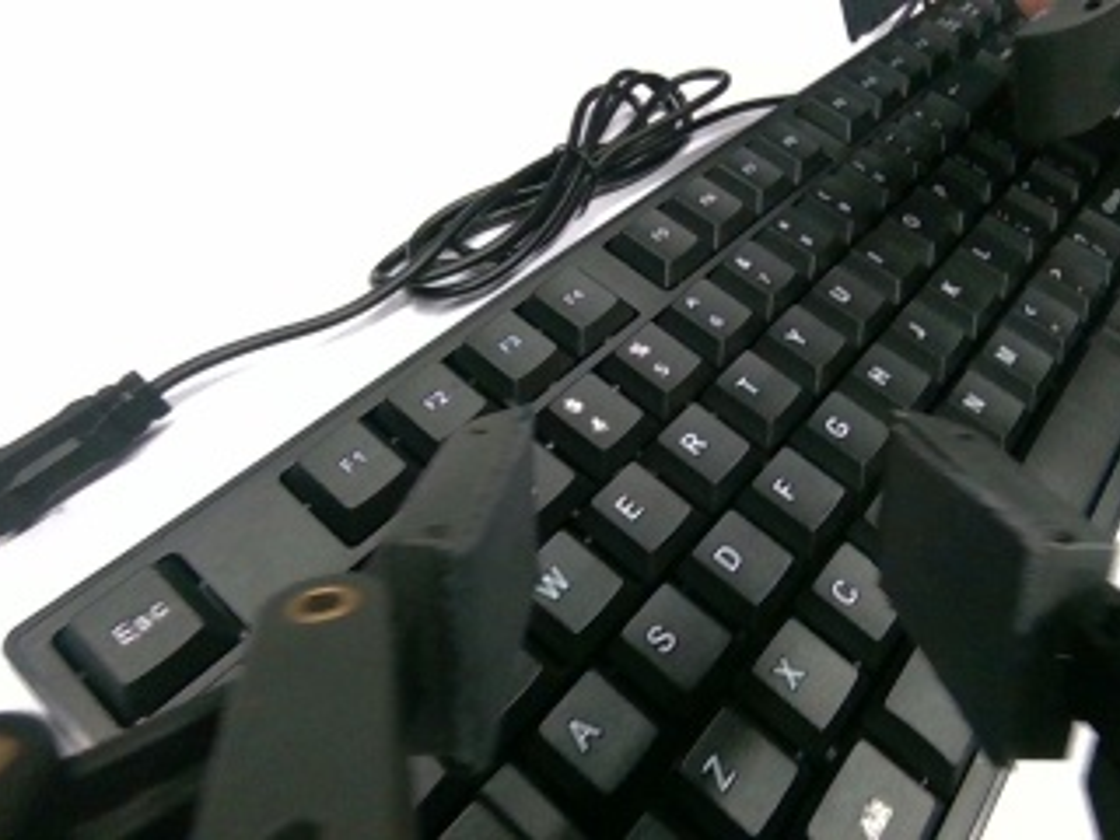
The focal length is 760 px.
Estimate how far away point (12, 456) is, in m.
0.135
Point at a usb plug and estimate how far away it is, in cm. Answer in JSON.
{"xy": [22, 477], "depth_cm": 13.3}
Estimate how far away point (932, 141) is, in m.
0.218
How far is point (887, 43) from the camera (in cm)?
24.9
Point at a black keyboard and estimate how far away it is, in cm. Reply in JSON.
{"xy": [883, 264], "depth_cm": 18.3}
